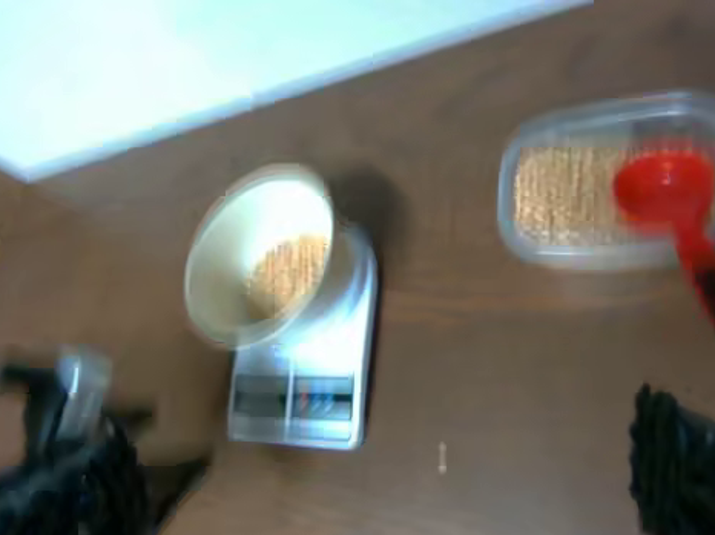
whats the distance to the red scoop near (665, 181) from the gripper fingers
Reply in plain English.
It's 35.3 cm.
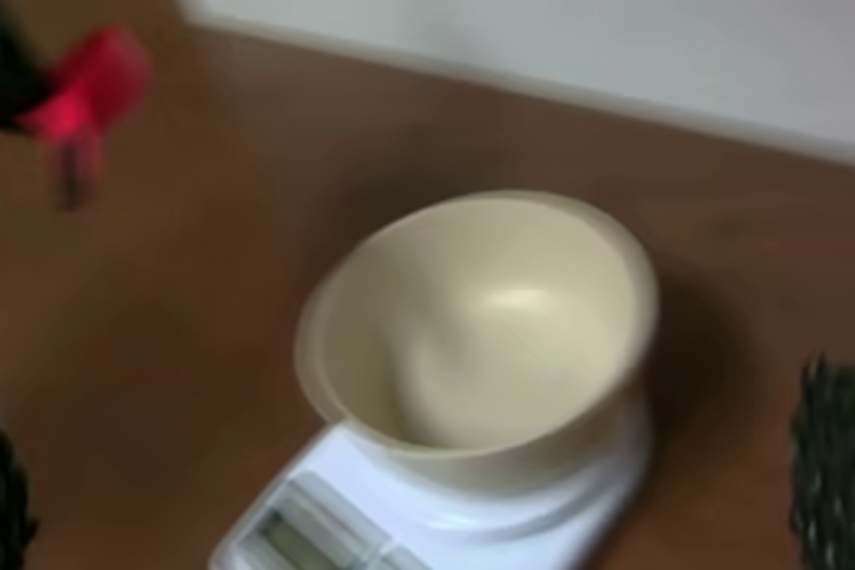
whats the distance to the white scale near (356, 544) from the gripper fingers
Reply in plain English.
It's 33.2 cm.
